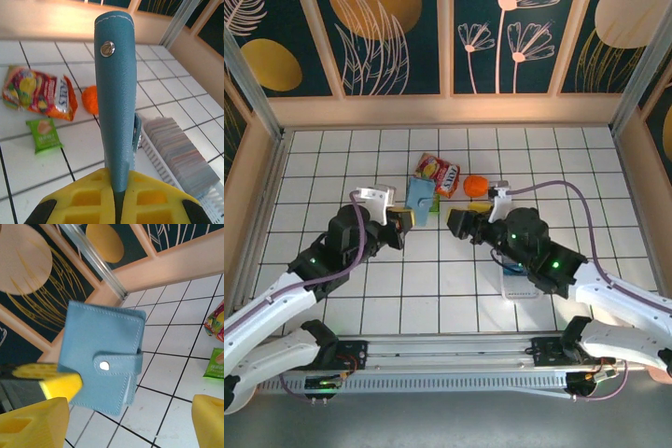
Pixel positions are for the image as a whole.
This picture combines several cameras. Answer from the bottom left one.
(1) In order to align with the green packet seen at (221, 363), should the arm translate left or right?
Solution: My answer: right.
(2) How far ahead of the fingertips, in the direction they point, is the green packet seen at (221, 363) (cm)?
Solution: About 22.6 centimetres.
